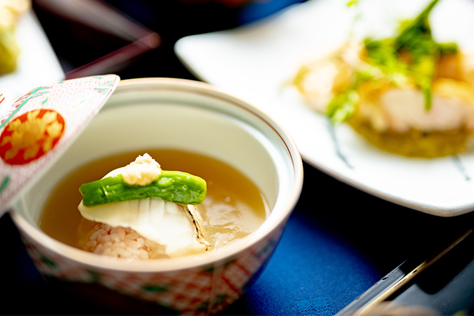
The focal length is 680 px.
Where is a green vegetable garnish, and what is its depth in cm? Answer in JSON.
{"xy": [157, 188], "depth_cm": 27.9}
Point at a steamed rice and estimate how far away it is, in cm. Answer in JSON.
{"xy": [122, 243], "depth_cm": 27.5}
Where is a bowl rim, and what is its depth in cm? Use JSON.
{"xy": [187, 259], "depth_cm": 24.6}
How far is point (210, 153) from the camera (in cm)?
34.2
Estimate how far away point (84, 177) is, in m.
0.322
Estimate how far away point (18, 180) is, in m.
0.250
